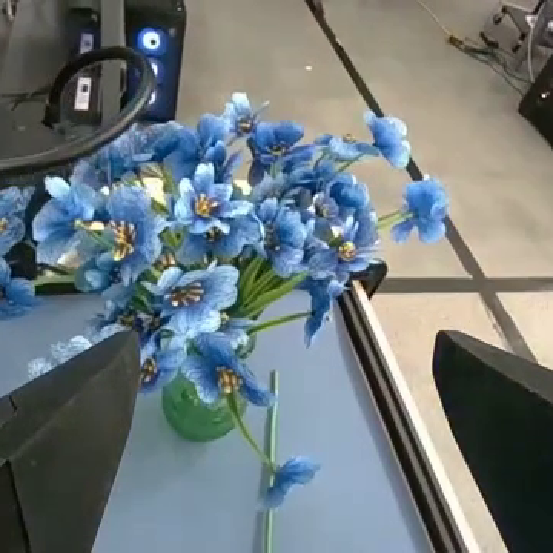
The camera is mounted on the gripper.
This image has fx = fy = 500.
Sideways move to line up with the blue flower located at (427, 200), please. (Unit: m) right by 0.093 m
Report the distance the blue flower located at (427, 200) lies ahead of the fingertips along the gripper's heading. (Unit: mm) 197 mm
